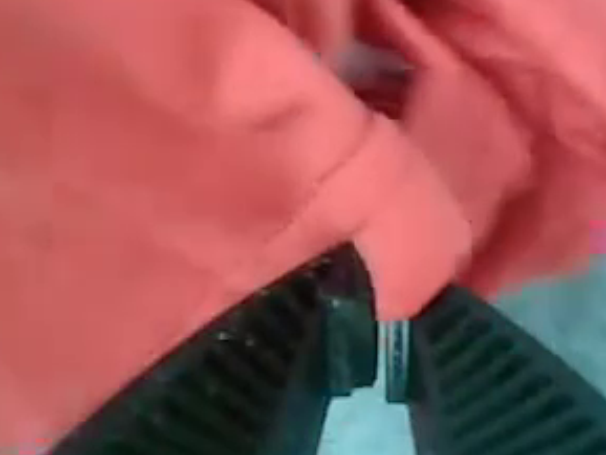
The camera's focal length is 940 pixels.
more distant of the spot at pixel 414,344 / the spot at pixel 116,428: the spot at pixel 414,344
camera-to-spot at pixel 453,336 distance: 116 millimetres
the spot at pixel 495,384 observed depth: 106 millimetres
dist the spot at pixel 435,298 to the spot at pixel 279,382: 27 millimetres
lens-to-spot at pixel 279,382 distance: 109 millimetres
